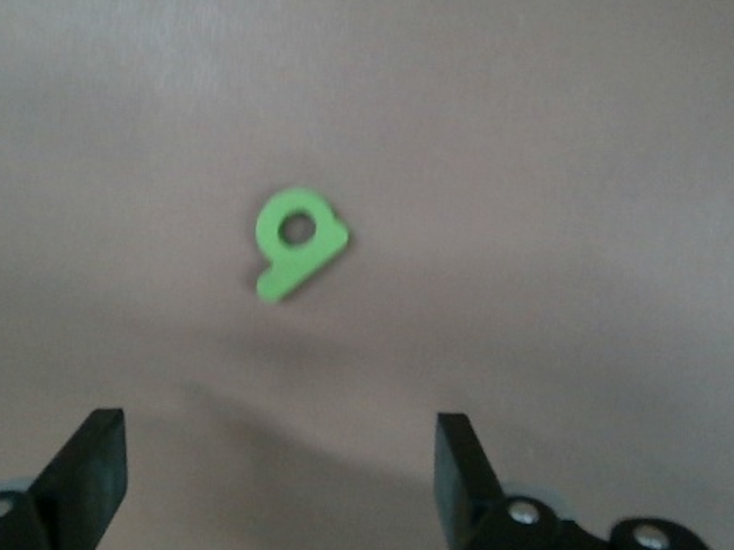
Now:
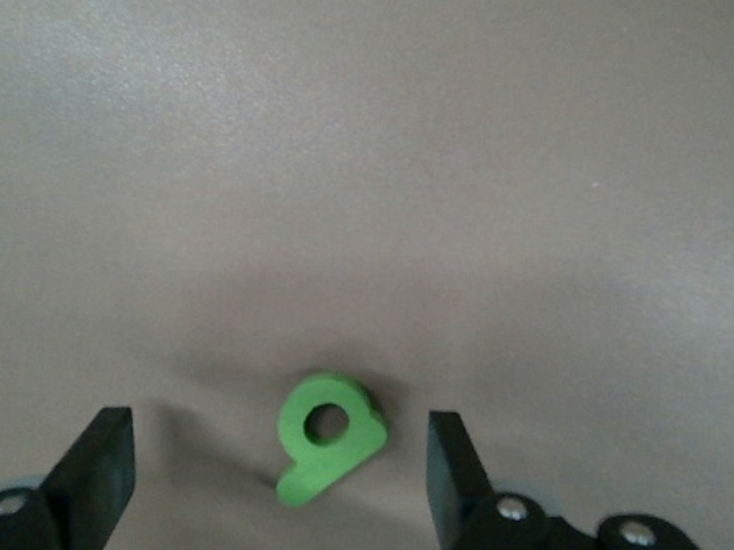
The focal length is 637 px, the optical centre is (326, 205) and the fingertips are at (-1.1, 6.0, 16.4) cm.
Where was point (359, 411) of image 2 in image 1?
[325, 218]
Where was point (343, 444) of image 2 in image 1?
[311, 247]
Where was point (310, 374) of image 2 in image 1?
[282, 188]
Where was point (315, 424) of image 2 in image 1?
[288, 231]
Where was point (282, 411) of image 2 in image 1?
[259, 219]
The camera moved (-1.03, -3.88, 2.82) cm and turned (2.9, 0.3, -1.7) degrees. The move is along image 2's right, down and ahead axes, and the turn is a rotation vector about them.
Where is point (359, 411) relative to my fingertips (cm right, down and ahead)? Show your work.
Match in image 1: (325, 218)
Lens distortion: small
Corrected for the turn = (325, 218) rotated by (-2.9, -0.3, 1.7) degrees = (321, 250)
Shift in y = 250 - 411 = -161 px
Pixels from centre = 250 - 205 = 45 px
Depth = (focal length * move down - pixels from centre * move ahead) / shift = (637 * (-3.88) - 45 * 2.82) / (-161) = (-2471.56 - 126.9) / (-161) = -2598.46 / (-161) = 16.1 cm
Right of the camera = (x - centre x) * depth / focal length = (359 - 326) * 16.1 / 637 = 0.8 cm
Down from the camera = (y - centre y) * depth / focal length = (411 - 205) * 16.1 / 637 = 5.2 cm
Offset = (right, down, depth) - fingertips = (0.8, 5.2, 16.1) - (-1.1, 6.0, 16.4) = (1.9, -0.8, -0.3) cm
Between the fingers? yes
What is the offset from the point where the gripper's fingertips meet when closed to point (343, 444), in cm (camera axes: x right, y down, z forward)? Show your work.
Match in image 1: (311, 247)
Lens distortion: small
Corrected for the turn = (311, 247) rotated by (-2.9, -0.3, 1.7) degrees = (306, 279)
Shift in y = 279 - 444 = -165 px
Pixels from centre = 279 - 205 = 74 px
Depth = (focal length * move down - pixels from centre * move ahead) / shift = (637 * (-3.88) - 74 * 2.82) / (-165) = (-2471.56 - 208.68) / (-165) = -2680.24 / (-165) = 16.2 cm
Right of the camera = (x - centre x) * depth / focal length = (343 - 326) * 16.2 / 637 = 0.4 cm
Down from the camera = (y - centre y) * depth / focal length = (444 - 205) * 16.2 / 637 = 6.1 cm
Offset = (right, down, depth) - fingertips = (0.4, 6.1, 16.2) - (-1.1, 6.0, 16.4) = (1.5, 0.1, -0.2) cm
Between the fingers? yes
